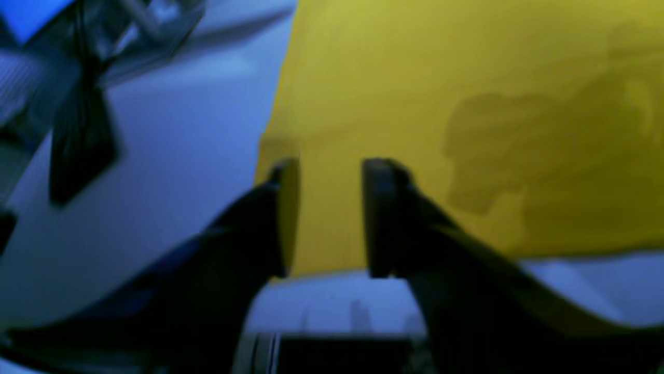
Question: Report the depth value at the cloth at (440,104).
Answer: 9.4 inches

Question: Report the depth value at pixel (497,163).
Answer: 7.6 inches

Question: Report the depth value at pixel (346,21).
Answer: 15.0 inches

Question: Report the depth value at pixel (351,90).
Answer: 11.7 inches

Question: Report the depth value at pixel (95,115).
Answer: 20.0 inches

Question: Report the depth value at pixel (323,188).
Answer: 9.6 inches

